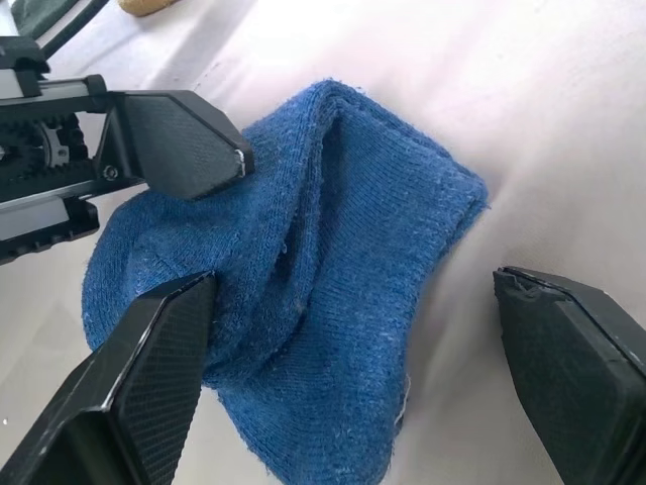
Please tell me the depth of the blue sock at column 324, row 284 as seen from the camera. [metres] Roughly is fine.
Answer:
0.10 metres
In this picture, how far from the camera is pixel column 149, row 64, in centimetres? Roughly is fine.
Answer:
21 centimetres
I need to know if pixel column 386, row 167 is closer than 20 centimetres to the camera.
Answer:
yes
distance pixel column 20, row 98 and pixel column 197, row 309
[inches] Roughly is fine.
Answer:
3 inches
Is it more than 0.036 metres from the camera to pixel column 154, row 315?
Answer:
yes
